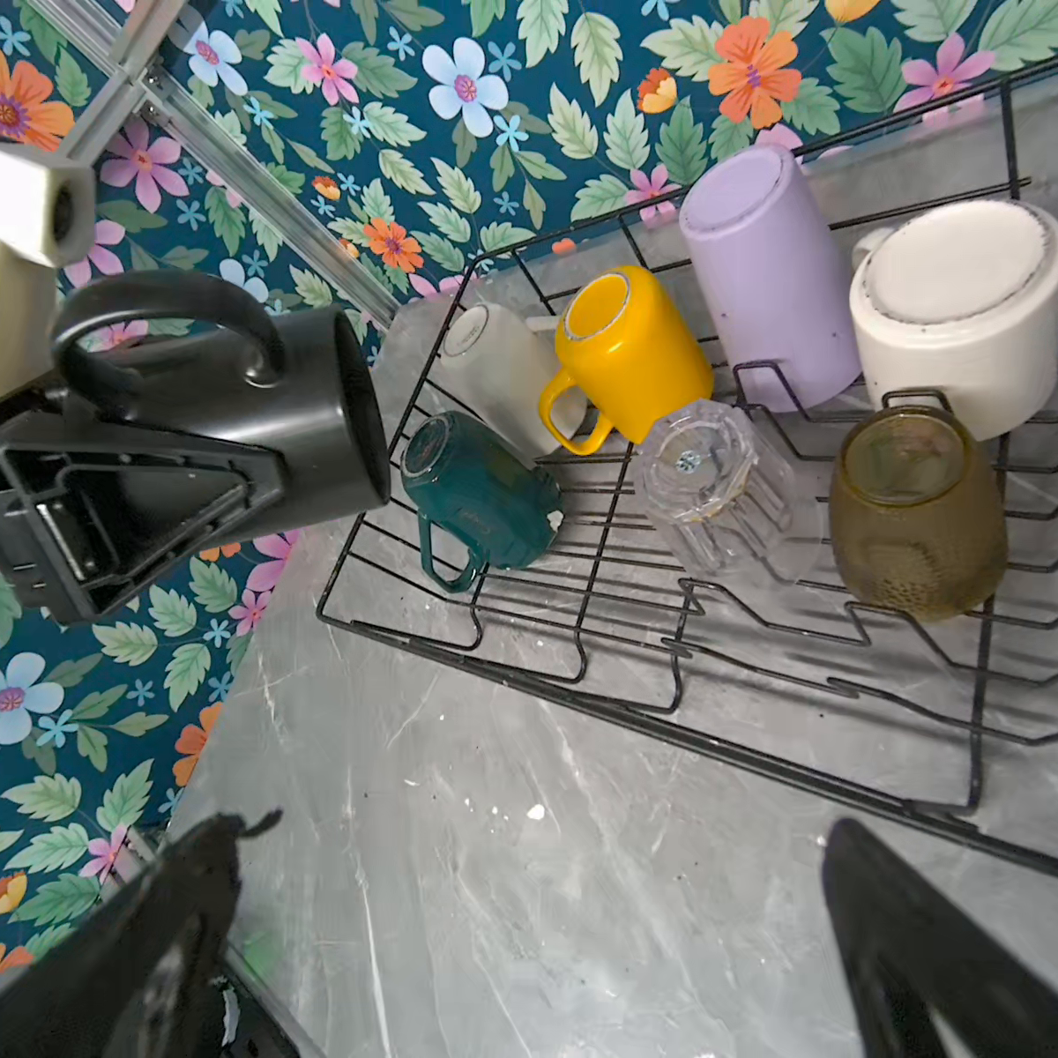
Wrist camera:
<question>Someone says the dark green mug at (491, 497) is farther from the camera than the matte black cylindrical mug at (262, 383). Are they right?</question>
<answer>yes</answer>
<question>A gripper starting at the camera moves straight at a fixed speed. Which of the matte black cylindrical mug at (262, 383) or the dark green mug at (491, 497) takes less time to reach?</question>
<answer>the matte black cylindrical mug</answer>
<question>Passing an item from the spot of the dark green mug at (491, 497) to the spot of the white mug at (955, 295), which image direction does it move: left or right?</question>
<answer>right</answer>
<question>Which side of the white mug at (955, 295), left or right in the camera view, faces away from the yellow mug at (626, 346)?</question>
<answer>right</answer>
